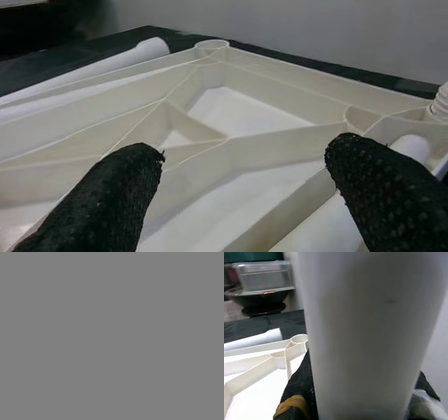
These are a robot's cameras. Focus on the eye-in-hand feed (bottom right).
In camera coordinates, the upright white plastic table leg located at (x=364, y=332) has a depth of 5.1 centimetres.
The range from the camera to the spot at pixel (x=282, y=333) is 46.7 centimetres.
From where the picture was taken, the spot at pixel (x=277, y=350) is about 37.1 centimetres away.
